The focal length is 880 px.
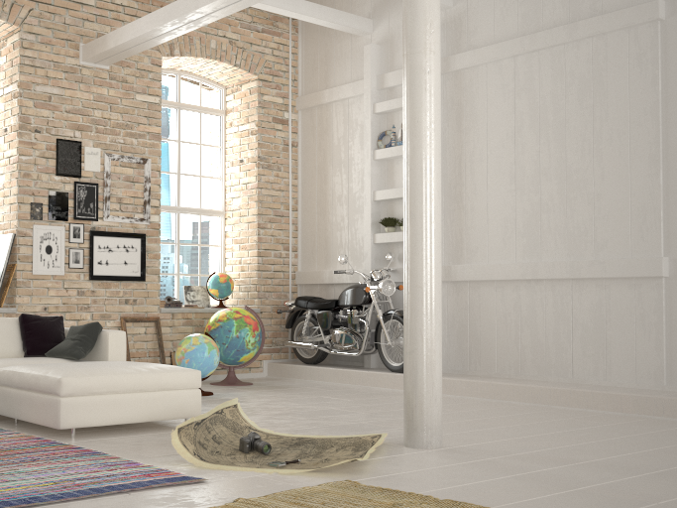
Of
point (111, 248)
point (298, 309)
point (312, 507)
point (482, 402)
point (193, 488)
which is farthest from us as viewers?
point (298, 309)

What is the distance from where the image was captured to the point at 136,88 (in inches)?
383

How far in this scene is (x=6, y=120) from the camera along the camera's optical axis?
8.90 metres

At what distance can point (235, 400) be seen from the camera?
599 centimetres

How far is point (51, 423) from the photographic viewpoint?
5582mm

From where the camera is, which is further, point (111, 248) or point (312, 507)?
point (111, 248)

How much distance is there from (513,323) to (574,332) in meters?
0.65

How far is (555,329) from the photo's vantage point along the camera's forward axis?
882cm

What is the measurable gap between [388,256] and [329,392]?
6.09 ft

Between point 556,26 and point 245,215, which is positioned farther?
point 245,215

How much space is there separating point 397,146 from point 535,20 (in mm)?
1948

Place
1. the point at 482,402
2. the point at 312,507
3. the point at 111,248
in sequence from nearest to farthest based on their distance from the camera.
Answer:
the point at 312,507 < the point at 482,402 < the point at 111,248

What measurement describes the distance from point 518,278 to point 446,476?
4.57 meters

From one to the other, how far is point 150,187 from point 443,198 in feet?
10.6

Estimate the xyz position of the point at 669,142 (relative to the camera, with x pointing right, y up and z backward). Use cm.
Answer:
(282, 96, -817)

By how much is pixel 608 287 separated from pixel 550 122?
5.55 feet

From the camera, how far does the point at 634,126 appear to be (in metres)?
8.37

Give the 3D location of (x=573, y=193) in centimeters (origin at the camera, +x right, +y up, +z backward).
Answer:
(218, 56, -875)

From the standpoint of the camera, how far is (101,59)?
9.17 meters

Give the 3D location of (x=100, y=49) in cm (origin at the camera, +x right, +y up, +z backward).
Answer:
(-245, 213, -895)

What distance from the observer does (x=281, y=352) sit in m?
11.1

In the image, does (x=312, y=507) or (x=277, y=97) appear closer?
(x=312, y=507)

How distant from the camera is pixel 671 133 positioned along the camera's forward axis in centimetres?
815
